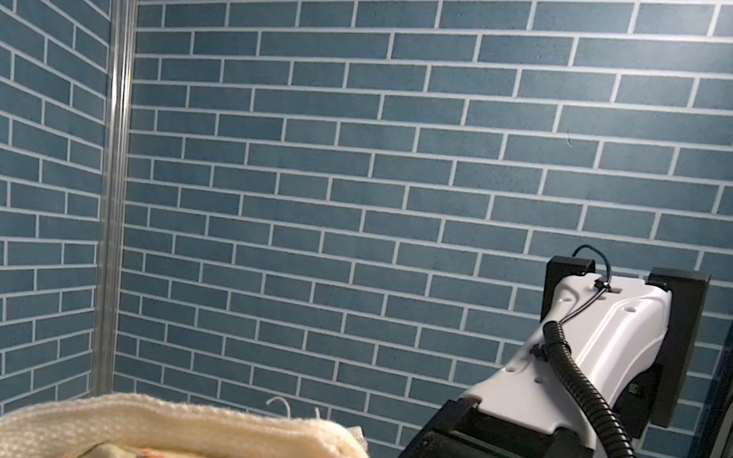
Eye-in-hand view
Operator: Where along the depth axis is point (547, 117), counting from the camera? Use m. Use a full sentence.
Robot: Looking through the camera, point (547, 117) is about 0.812 metres away.
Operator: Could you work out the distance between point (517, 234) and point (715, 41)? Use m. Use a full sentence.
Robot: The estimated distance from point (715, 41) to point (517, 234) is 0.319 metres.
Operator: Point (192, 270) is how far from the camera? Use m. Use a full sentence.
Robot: From the viewpoint of this photo, point (192, 270) is 0.849 metres away.
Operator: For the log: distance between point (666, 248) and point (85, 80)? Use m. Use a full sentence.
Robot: The straight-line distance between point (666, 248) and point (85, 80) is 0.941 metres.
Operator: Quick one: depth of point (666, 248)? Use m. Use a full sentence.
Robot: Seen from the camera, point (666, 248) lies at a depth of 0.791 metres.
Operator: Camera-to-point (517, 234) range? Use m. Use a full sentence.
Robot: Point (517, 234) sits 0.808 metres from the camera.
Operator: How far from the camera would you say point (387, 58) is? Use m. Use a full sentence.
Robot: The distance from the camera to point (387, 58) is 0.835 metres.
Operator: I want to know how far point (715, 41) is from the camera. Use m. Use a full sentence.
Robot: Point (715, 41) sits 0.801 metres from the camera.
